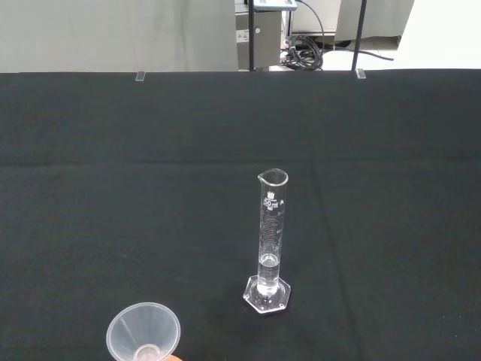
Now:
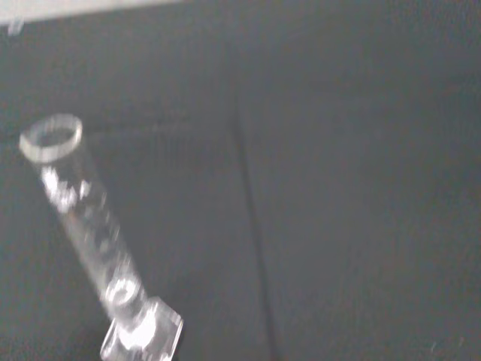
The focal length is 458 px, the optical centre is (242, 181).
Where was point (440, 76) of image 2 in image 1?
[457, 147]
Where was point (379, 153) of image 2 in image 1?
[413, 197]
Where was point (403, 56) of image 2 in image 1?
[431, 129]
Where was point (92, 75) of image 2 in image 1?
[205, 120]
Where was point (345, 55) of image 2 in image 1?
[389, 124]
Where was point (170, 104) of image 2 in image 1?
[264, 147]
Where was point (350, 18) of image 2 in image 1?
[392, 95]
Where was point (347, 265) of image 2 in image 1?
[391, 266]
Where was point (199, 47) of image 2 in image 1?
[281, 106]
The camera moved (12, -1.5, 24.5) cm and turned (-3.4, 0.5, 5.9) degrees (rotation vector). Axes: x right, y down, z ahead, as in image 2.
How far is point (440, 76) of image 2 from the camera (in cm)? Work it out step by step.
Same point in image 1: (457, 147)
Lens distortion: small
Without the rotation = (457, 147) rotated by (3.4, -0.5, -5.9) degrees = (448, 98)
Parallax in y = 98 - 76 = 22 px
Pixels from centre = 98 - 181 = -83 px
Depth = (focal length · move down - pixels from centre · move ahead) / parallax = (458 · (-1.5) - (-83) · 24.5) / 22 = (-687 - (-2033.5)) / 22 = 1346.5 / 22 = 61.2 cm
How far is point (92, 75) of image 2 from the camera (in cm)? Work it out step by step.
Same point in image 1: (205, 120)
Lens distortion: small
Without the rotation = (205, 120) rotated by (3.4, -0.5, -5.9) degrees = (193, 96)
Parallax in x = 193 - 92 = 101 px
Pixels from centre = 193 - 242 = -49 px
Depth = (focal length · move right - pixels from centre · move ahead) / parallax = (458 · 12 - (-49) · 24.5) / 101 = (5496 - (-1200.5)) / 101 = 6696.5 / 101 = 66.3 cm
